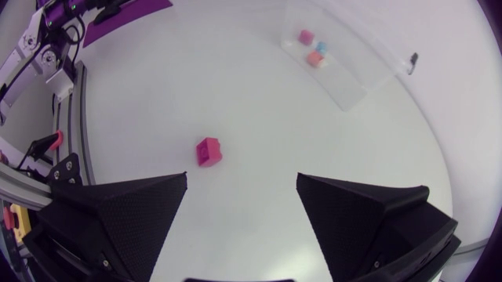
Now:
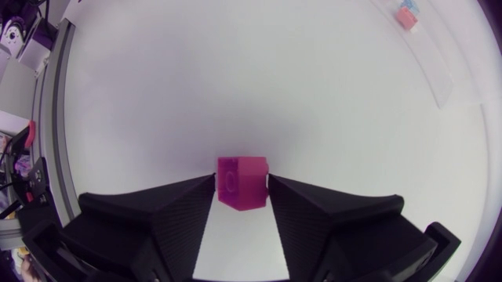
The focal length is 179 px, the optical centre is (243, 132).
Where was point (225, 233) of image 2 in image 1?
[202, 186]
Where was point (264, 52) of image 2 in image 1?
[217, 97]
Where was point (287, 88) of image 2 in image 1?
[228, 113]
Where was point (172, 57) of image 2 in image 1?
[170, 100]
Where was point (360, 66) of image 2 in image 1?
[271, 97]
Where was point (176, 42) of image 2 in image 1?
[171, 93]
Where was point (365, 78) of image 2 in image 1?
[273, 103]
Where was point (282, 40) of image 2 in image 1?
[226, 90]
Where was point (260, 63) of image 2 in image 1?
[215, 102]
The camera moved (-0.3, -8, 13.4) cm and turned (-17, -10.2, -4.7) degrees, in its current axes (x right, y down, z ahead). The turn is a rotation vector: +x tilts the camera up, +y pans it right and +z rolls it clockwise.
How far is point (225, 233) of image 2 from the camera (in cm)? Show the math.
Match in image 1: (202, 186)
Lens distortion: too large to triangulate
Depth by eye ≈ 12.2 cm
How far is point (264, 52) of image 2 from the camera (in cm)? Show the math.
Match in image 1: (217, 97)
Lens distortion: too large to triangulate
Depth by eye ≈ 14.5 cm
